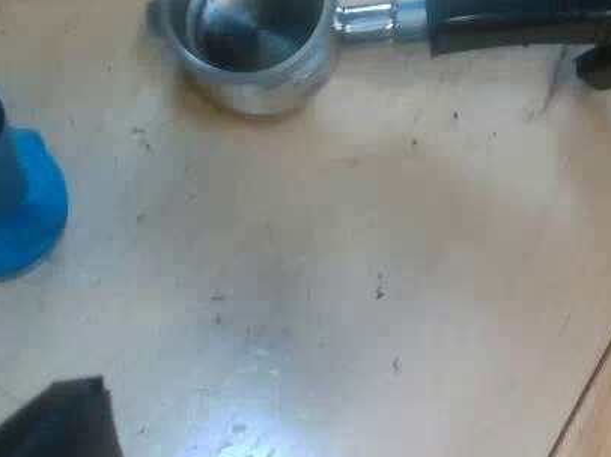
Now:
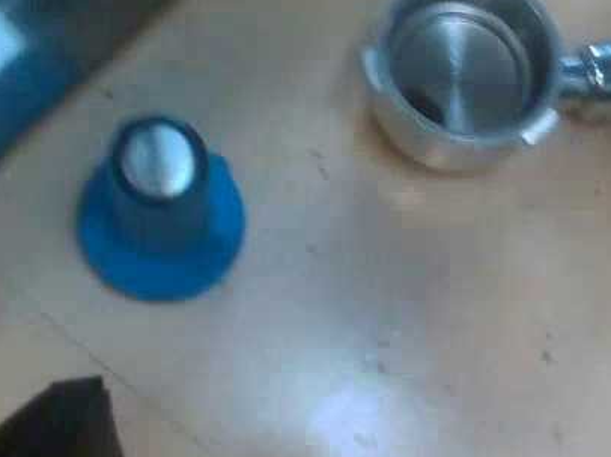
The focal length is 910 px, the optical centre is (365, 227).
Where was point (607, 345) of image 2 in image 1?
[436, 279]
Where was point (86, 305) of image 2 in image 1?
out of view
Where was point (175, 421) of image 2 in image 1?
[13, 395]
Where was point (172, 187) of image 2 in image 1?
out of view
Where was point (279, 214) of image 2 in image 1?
[104, 188]
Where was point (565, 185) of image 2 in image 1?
[382, 139]
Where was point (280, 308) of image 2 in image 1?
[113, 277]
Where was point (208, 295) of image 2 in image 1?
[38, 271]
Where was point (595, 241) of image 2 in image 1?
[415, 186]
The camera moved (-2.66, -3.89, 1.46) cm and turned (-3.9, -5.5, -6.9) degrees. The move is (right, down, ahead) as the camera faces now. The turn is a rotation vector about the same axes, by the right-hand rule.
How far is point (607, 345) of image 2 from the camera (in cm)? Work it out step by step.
In image 1: (436, 279)
Lens distortion: small
Without the rotation = (436, 279) rotated by (3.9, 5.5, 6.9) degrees = (521, 231)
Parallax in y = 231 - 345 = -114 px
Pixels from centre = 231 - 227 = 4 px
Depth = (focal length * move down - pixels from centre * move ahead) / parallax = (910 * (-3.89) - 4 * 1.46) / (-114) = (-3539.9 - 5.84) / (-114) = -3545.74 / (-114) = 31.1 cm
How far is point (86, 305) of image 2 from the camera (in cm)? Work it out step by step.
In image 1: out of view, so can't triangulate
Depth by eye ~ 28.2 cm
